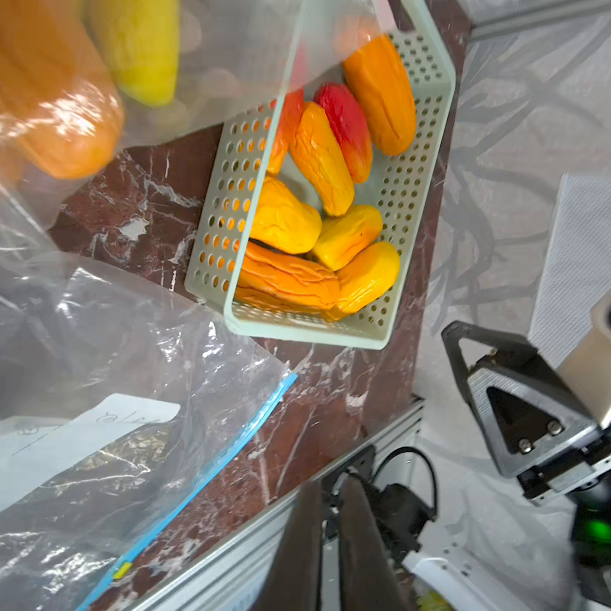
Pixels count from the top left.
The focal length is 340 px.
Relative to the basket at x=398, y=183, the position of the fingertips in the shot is lower.
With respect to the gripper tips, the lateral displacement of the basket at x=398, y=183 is 92 millimetres to the right.
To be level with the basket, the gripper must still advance 418 millimetres.
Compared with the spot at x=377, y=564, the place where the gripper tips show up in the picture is higher.
